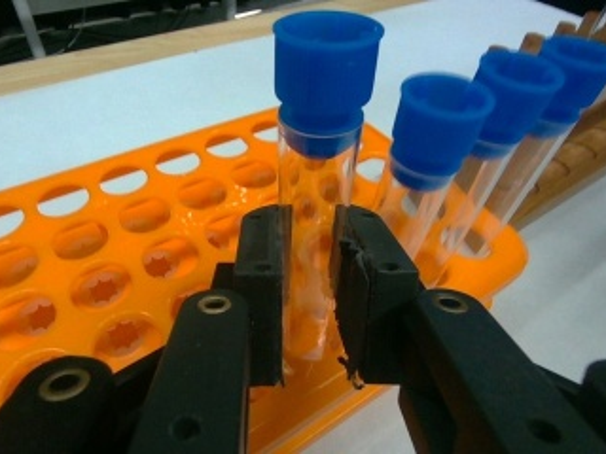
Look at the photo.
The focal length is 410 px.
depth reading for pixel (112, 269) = 4.9in
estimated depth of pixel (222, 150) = 7.1in
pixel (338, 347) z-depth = 3.7in
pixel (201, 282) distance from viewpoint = 4.9in
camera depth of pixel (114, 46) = 15.2in
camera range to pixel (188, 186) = 6.1in
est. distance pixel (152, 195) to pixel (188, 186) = 0.6in
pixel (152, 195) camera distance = 5.8in
